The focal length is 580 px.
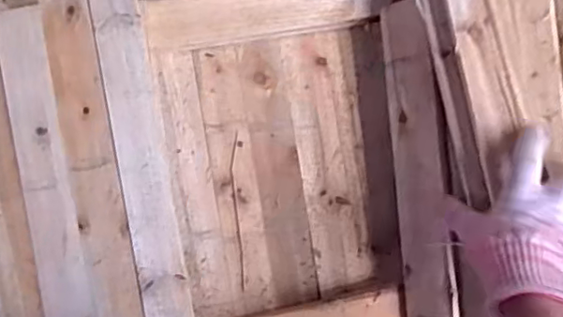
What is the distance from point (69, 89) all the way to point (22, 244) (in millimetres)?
172

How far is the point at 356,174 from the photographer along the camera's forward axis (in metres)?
0.708

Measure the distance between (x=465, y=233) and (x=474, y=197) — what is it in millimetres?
52

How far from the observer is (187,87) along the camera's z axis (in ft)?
2.232

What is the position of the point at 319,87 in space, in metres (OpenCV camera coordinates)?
(0.041, -0.081, 0.708)

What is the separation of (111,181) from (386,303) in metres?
0.334

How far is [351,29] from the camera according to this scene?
720mm

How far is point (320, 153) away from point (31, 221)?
0.340m

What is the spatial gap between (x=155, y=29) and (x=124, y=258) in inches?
9.79

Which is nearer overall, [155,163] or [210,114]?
[155,163]

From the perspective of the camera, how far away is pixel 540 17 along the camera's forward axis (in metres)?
0.643

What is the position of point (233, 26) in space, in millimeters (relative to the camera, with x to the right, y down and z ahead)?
(-57, -146, 666)

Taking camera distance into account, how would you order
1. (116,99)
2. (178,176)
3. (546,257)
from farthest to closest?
(178,176)
(116,99)
(546,257)

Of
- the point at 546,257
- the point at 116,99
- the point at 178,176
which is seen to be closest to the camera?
the point at 546,257

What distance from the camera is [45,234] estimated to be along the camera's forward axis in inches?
22.62

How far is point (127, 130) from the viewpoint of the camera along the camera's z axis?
23.73 inches

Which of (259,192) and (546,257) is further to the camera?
(259,192)

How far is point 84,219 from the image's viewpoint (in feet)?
1.921

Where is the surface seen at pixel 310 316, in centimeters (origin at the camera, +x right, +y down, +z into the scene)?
(3.1, 18.0, 65.7)

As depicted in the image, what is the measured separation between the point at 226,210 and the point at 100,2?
26.8 centimetres

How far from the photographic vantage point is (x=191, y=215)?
2.184 feet

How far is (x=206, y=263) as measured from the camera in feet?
2.176

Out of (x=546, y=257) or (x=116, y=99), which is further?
(x=116, y=99)
